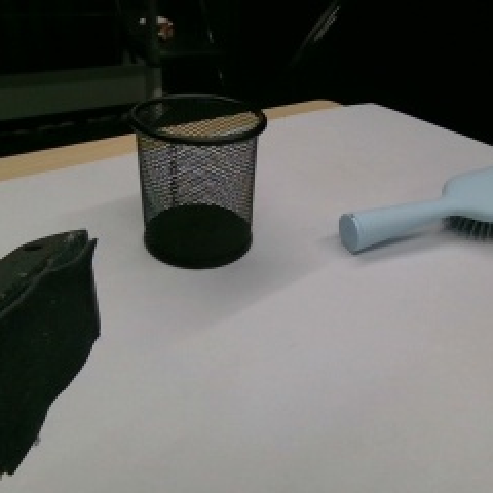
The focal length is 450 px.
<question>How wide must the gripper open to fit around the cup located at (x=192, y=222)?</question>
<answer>~7.5 cm</answer>
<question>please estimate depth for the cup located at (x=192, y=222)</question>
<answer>~29.9 cm</answer>
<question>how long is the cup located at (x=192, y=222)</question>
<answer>~12.6 cm</answer>
